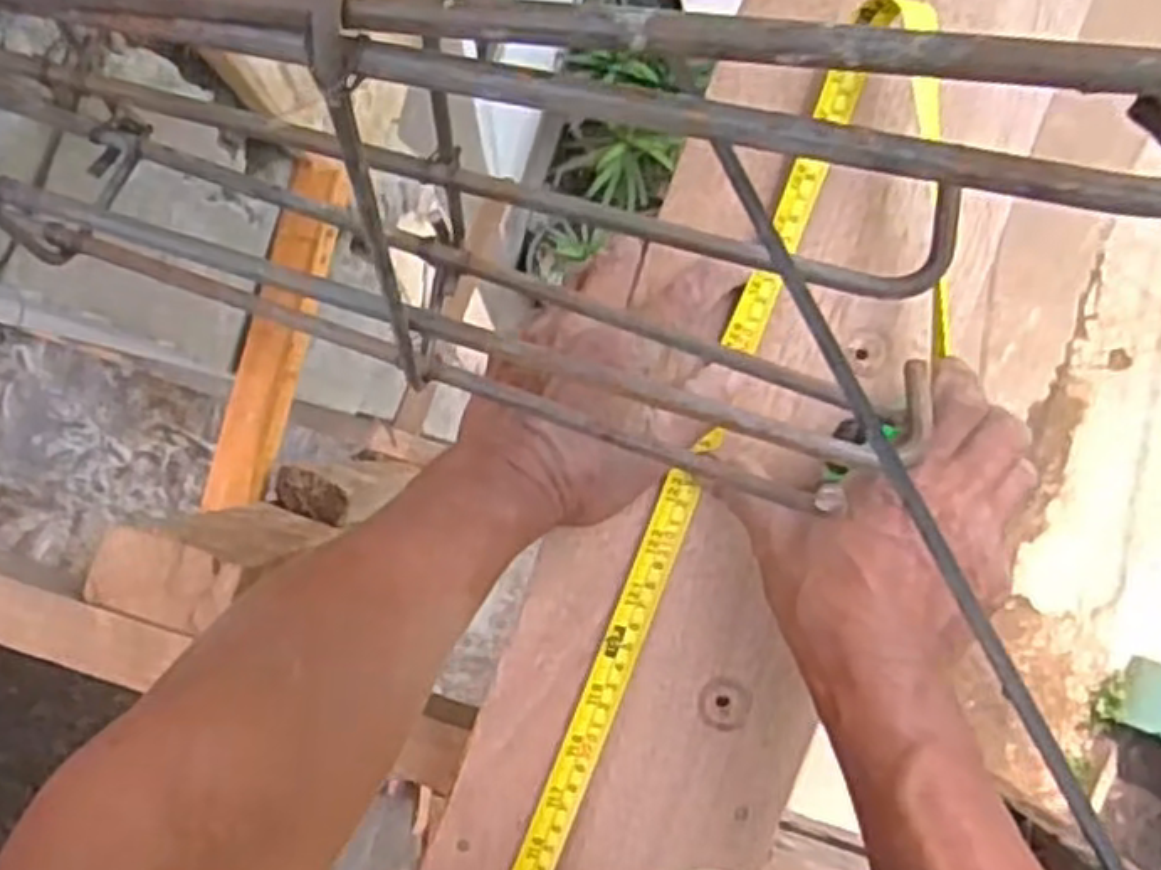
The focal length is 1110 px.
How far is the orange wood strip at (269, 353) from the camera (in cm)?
87.7
